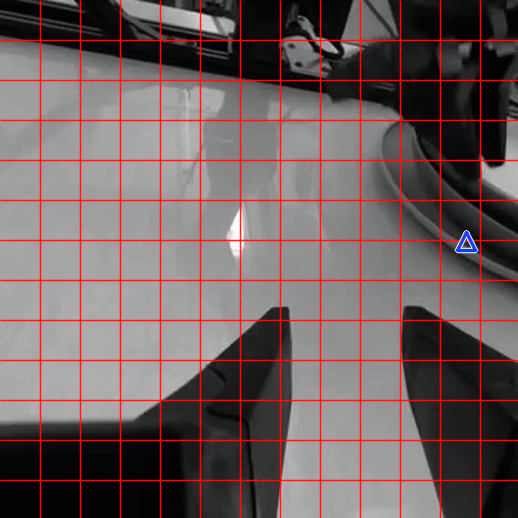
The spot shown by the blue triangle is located 27.7 cm from the end effector's fingertips.
